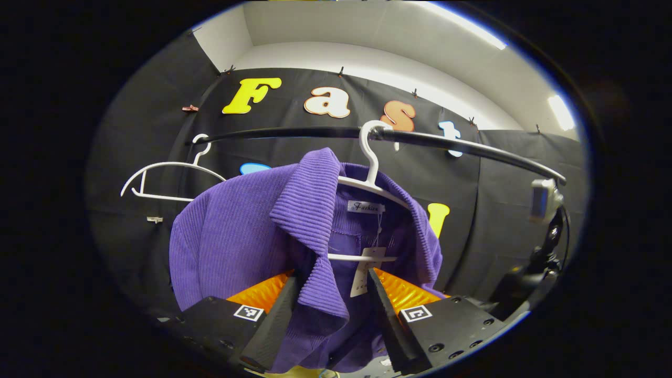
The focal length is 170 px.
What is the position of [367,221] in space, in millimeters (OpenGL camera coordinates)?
(41, -42, -203)

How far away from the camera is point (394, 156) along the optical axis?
2.447 ft

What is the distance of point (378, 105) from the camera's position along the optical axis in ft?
2.562

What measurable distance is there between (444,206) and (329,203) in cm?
81.5

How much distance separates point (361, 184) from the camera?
180mm

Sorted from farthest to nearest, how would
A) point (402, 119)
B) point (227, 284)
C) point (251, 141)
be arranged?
1. point (402, 119)
2. point (251, 141)
3. point (227, 284)

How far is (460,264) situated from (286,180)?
1.064 meters

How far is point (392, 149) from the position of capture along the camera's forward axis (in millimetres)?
749

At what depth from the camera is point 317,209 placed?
0.121 meters

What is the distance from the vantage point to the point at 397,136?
0.182 meters

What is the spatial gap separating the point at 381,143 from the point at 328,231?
73.1cm

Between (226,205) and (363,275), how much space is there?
0.187 m

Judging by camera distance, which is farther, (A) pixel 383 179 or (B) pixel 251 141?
(B) pixel 251 141

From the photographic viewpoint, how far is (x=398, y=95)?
2.624ft

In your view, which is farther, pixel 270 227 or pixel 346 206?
pixel 346 206

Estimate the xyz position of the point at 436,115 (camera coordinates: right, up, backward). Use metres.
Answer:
(0.614, 0.528, -0.787)

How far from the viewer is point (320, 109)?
73.8 centimetres
